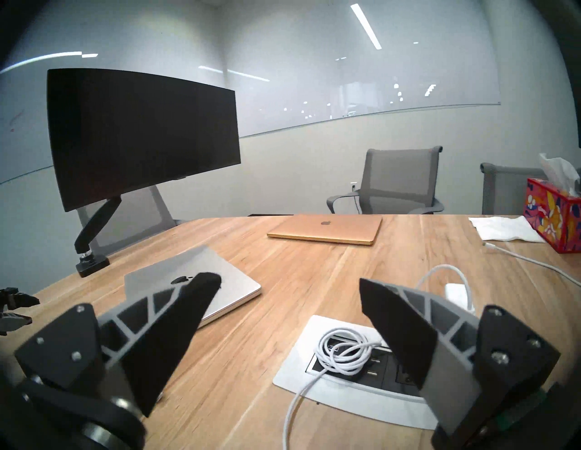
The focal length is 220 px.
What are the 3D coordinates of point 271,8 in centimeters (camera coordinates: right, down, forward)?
(-17.5, -239.8, 211.9)

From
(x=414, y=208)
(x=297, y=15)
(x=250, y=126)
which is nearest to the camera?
(x=414, y=208)

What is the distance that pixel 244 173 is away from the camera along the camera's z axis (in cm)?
298.2

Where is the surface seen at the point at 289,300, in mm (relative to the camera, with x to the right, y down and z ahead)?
(5, 136, 370)

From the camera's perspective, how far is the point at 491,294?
0.289 meters

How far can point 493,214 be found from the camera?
0.590 metres

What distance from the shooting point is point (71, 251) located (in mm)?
1404

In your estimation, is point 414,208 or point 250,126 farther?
point 250,126

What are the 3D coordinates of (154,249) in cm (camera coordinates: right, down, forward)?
(-44.3, 9.7, 70.5)

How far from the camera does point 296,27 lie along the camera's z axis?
2.070 metres

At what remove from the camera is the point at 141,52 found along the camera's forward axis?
71.38 inches

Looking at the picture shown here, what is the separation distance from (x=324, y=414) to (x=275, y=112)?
107.11 inches

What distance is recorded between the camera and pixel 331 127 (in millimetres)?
2239

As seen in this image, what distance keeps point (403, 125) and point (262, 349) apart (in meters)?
2.237

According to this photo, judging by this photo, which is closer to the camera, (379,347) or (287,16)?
(379,347)

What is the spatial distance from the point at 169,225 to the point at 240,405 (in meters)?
1.276

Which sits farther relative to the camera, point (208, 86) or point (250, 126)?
point (250, 126)

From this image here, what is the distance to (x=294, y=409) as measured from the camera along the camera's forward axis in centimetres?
19.9

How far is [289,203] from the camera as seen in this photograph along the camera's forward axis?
9.151ft

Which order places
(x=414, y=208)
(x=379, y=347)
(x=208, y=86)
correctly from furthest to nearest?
(x=414, y=208) > (x=208, y=86) > (x=379, y=347)

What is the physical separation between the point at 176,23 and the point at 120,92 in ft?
8.486

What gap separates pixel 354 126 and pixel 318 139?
0.401m

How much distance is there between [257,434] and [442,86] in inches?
95.65
